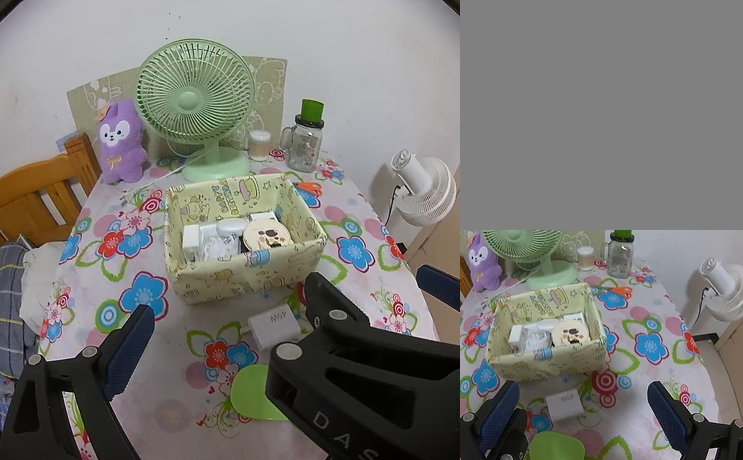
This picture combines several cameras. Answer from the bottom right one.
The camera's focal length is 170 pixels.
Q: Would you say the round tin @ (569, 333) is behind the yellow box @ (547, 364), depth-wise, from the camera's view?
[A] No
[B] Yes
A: [B] Yes
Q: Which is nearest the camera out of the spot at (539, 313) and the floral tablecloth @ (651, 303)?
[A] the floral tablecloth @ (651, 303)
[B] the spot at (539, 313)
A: [B] the spot at (539, 313)
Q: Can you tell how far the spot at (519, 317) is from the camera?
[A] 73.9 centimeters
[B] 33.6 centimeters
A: [B] 33.6 centimeters
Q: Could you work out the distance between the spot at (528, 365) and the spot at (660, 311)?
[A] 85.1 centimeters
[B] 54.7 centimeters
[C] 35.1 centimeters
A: [C] 35.1 centimeters
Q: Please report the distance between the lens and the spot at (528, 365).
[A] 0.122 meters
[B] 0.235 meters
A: [B] 0.235 meters
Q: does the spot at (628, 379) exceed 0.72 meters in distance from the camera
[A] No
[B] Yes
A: [A] No
